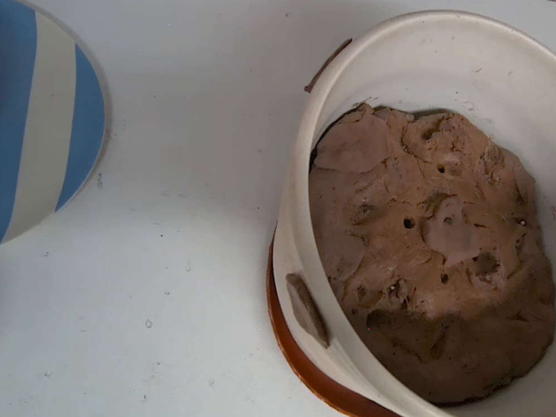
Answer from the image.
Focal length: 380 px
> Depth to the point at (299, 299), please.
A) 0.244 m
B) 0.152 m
B) 0.152 m
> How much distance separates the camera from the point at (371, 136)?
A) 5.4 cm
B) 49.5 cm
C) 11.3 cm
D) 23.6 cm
D) 23.6 cm
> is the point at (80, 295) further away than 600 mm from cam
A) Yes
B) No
B) No
